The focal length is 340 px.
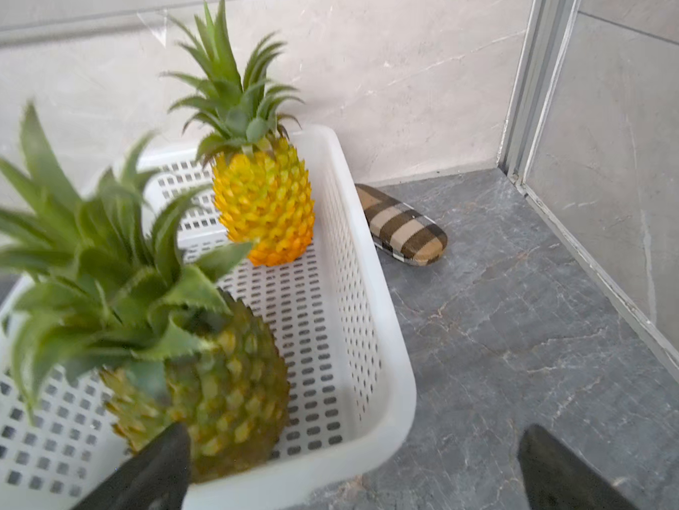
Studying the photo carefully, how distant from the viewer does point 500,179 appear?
18.20 inches

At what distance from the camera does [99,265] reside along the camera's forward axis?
0.431 feet

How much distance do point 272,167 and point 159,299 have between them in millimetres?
189

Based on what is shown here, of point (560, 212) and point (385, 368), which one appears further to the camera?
point (560, 212)

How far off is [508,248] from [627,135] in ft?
0.544

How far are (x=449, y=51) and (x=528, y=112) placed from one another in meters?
0.143

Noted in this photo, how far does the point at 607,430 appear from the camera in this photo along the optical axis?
24.3 centimetres

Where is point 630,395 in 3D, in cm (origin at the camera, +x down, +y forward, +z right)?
(10.5, 25.7, 23.5)

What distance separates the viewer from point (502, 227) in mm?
398

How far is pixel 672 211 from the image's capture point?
0.996ft

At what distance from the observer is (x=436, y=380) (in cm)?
28.5

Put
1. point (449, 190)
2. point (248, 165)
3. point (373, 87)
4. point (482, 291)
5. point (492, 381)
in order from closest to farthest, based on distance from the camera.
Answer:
point (492, 381) → point (248, 165) → point (482, 291) → point (373, 87) → point (449, 190)

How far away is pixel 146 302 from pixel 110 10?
0.363 metres

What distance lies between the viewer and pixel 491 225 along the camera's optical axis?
15.83 inches

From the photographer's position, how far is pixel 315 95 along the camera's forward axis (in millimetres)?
431

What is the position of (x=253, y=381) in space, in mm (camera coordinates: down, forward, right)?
(70, 206, -50)

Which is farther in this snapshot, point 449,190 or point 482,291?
point 449,190

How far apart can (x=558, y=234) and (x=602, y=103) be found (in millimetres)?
158

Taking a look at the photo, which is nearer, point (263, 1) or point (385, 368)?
point (385, 368)

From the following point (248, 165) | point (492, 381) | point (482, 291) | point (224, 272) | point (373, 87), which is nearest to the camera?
point (224, 272)

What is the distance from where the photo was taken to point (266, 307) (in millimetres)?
357

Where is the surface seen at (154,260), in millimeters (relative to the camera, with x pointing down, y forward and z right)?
(2, 155, -81)

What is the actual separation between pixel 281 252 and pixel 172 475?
11.02 inches
